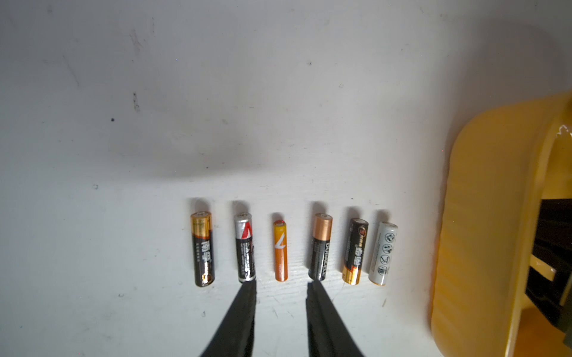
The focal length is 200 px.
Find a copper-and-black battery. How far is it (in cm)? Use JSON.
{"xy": [322, 220], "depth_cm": 15.3}
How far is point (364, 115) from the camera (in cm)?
15.8
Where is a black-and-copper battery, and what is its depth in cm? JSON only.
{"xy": [201, 223], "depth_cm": 13.8}
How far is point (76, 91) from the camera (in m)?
0.127
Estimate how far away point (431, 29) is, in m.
0.157
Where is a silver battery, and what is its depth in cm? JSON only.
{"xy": [384, 246], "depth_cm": 16.3}
